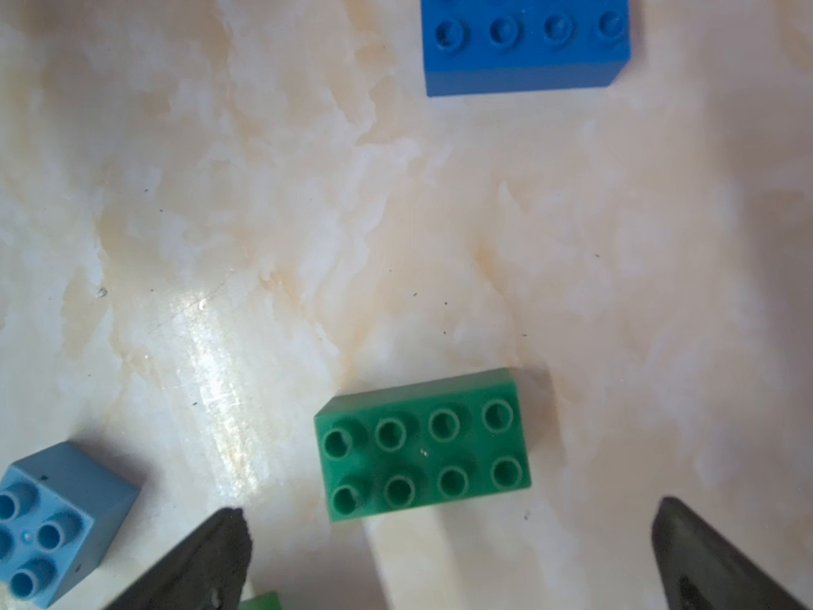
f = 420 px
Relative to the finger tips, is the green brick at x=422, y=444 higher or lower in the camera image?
Higher.
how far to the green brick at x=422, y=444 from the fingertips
3.7 centimeters.
